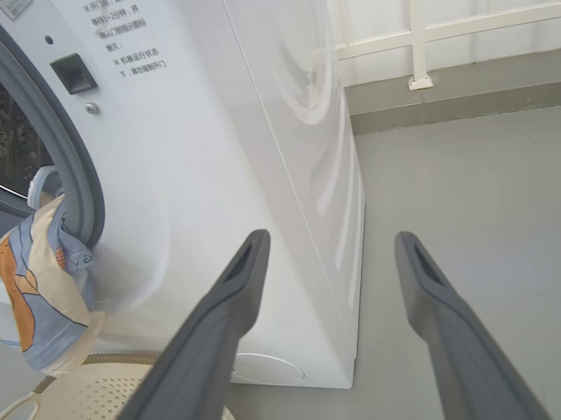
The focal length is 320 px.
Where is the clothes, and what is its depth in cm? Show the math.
Location: (39, 291)
Endpoints: (4, 286), (92, 257)
Size in the image = √((92 − 4)² + (286 − 257)²) = 93 px
Actual size ≈ 8.3 cm
Distance from the camera = focal length × actual size / size in the image = 320 × 8.3 / 93 = 28.6 cm
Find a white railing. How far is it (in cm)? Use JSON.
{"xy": [419, 35], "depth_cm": 77.0}
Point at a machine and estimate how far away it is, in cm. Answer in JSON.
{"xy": [245, 117], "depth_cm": 18.5}
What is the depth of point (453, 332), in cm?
6.6
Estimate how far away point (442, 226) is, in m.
0.575
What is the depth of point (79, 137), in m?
0.217
